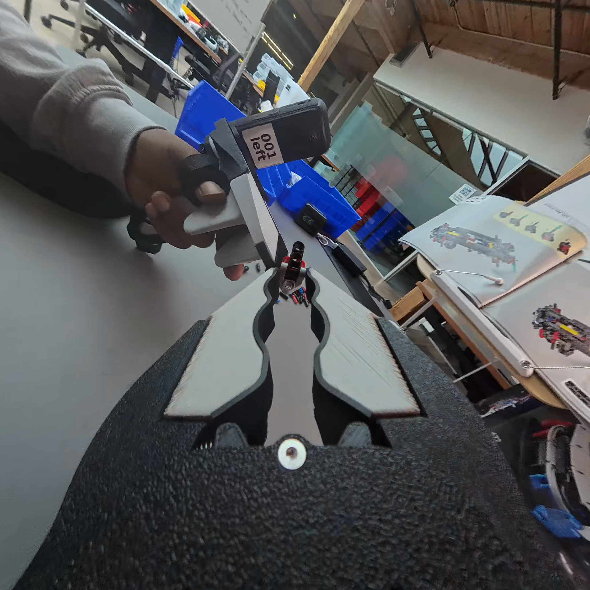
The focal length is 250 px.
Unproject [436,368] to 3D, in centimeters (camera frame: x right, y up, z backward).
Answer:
(4.3, -2.3, -7.6)

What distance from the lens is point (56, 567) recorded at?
41 millimetres

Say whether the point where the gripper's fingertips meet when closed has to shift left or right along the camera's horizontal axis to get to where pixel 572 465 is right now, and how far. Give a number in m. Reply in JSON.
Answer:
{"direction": "right", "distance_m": 0.421}

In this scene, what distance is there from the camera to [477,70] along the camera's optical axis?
381.7 centimetres

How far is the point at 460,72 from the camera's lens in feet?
13.09

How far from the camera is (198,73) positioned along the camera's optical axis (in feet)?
10.81

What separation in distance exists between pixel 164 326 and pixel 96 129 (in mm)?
170

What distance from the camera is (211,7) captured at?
1694 millimetres

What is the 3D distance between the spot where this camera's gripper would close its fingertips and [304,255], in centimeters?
40.8

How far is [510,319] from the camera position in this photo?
15.54 inches

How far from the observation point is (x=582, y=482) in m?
0.36

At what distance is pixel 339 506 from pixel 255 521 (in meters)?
0.01

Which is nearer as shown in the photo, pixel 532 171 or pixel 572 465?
pixel 572 465

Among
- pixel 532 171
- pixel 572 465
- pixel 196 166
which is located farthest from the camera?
pixel 532 171

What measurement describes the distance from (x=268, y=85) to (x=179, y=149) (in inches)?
141.46

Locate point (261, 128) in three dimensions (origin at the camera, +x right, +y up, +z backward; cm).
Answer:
(-3.0, 15.3, -22.7)

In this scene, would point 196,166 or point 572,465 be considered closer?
point 196,166

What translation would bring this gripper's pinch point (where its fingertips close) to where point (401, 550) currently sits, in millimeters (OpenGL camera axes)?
(17, -55, 113)

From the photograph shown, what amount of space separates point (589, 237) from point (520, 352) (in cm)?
24.4

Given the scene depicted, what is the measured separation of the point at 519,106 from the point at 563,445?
15.814 feet

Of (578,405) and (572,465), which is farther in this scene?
(572,465)

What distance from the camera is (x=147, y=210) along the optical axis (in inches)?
8.21

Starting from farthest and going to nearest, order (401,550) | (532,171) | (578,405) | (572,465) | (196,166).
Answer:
(532,171) > (572,465) > (578,405) > (196,166) > (401,550)

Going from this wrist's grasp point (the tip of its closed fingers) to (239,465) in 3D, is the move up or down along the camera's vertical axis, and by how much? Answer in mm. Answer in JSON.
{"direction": "down", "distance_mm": 49}

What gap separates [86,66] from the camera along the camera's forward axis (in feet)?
0.66

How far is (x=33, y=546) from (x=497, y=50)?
598.7 centimetres

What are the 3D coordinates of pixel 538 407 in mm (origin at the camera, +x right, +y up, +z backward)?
(415, -192, -422)
